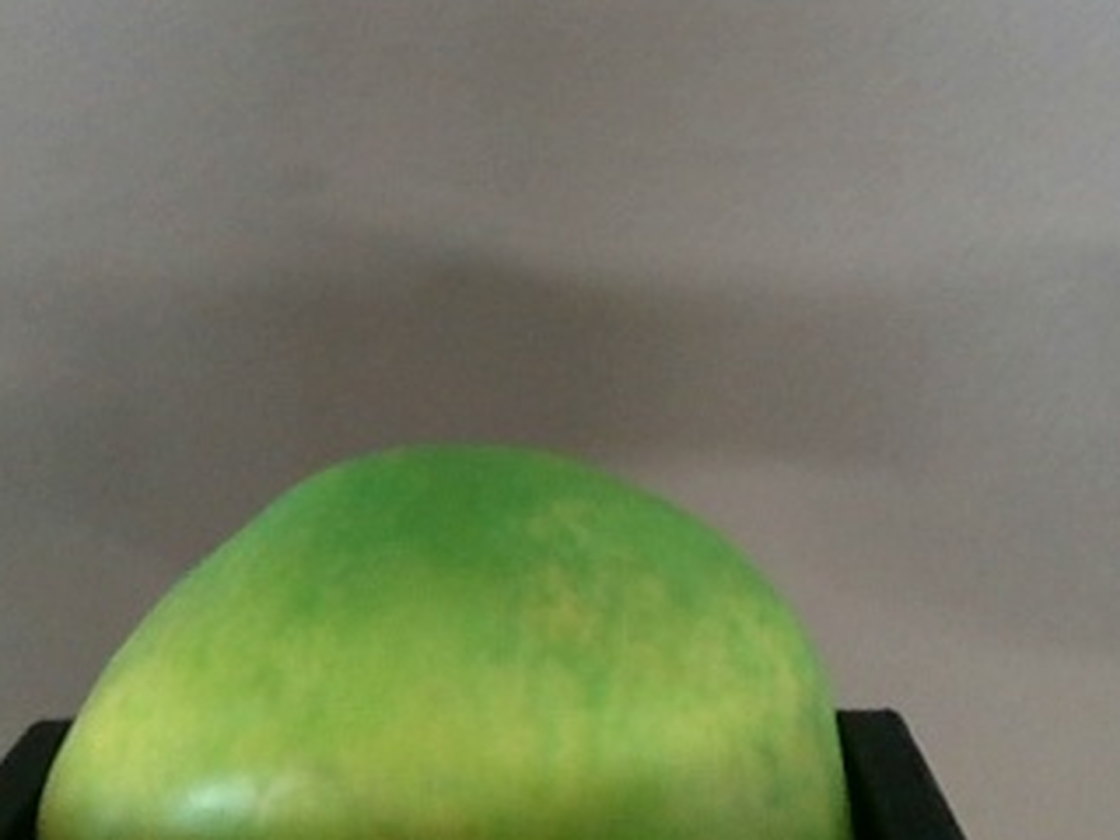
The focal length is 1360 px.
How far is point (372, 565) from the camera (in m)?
0.125
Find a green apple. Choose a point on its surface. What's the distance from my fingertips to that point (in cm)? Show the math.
Where the fingertips would meet: at (468, 747), depth ≈ 16.4 cm
Green apple: at (453, 792), depth ≈ 11.2 cm
Ahead = object depth − fingertip depth = 11.2 − 16.4 = -5.2 cm
Right of the fingertips ≈ 0.2 cm
Down from the fingertips ≈ -1.5 cm
Distance = √(ahead² + right² + down²) = √((-5.2)² + 0.2² + (-1.5)²) = 5.4 cm
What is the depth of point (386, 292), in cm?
24.9
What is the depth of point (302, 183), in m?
0.244
